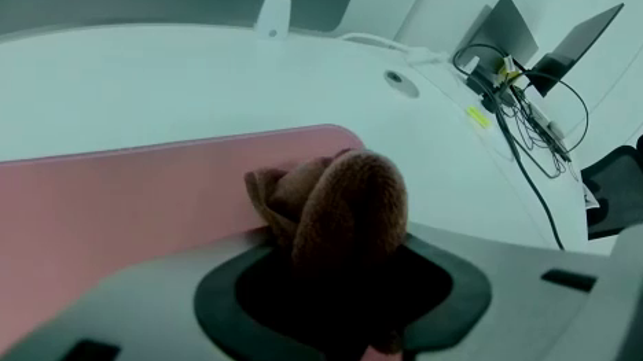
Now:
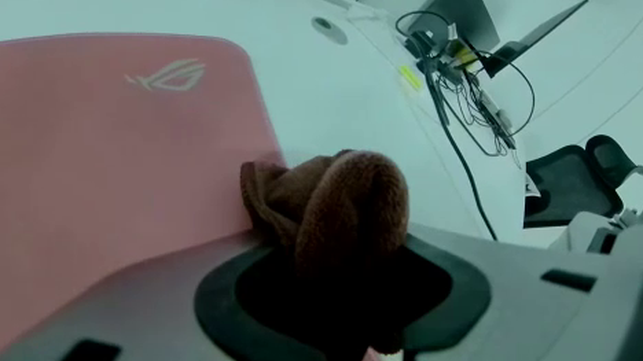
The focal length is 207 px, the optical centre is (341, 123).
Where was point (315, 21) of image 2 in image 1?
[387, 76]
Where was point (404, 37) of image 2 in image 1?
[465, 76]
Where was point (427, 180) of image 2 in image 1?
[515, 223]
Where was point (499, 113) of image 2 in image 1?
[550, 125]
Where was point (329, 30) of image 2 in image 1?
[400, 84]
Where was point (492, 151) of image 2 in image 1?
[554, 172]
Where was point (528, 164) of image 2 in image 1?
[582, 172]
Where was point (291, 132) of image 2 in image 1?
[417, 211]
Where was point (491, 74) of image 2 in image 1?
[542, 93]
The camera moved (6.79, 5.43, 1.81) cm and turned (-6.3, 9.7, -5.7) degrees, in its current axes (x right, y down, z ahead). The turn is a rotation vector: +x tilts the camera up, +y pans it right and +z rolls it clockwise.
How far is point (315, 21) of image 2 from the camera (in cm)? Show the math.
In image 1: (387, 76)
Lens distortion: too large to triangulate
Estimated depth ≈ 30.1 cm
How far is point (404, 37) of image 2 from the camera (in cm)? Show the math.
In image 1: (465, 76)
Lens distortion: too large to triangulate
Estimated depth ≈ 39.7 cm
